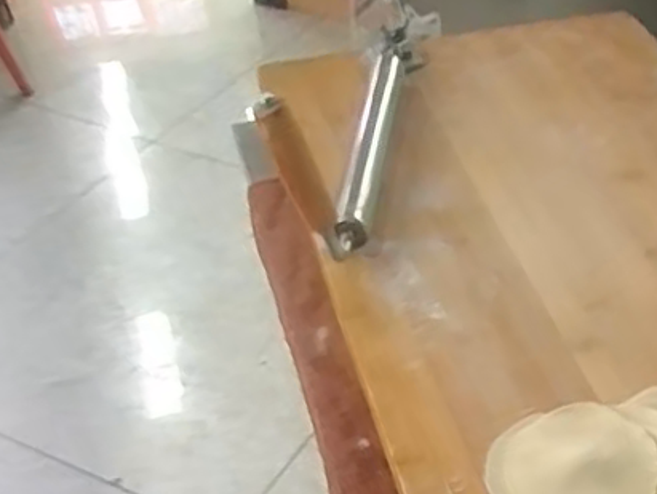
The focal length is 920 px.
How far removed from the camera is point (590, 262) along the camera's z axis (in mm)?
545

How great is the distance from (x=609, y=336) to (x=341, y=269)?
163 mm

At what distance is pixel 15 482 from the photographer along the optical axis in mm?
1651

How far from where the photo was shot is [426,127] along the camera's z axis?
684mm

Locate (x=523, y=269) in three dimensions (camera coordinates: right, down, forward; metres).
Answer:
(0.117, 0.013, 0.546)

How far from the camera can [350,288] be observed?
1.786 ft

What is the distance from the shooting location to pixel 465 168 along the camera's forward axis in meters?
0.628

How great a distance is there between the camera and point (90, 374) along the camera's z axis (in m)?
1.809

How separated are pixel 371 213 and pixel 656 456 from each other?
0.240 meters

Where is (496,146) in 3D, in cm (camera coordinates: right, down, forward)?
(11.8, -7.0, 64.6)

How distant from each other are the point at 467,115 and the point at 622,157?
11.8 centimetres

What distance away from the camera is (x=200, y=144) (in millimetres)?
2339

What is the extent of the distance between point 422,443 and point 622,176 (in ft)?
0.894

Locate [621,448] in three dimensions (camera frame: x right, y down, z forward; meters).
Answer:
(0.140, 0.096, 0.420)

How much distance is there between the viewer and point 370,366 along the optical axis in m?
0.498

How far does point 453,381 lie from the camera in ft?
1.588
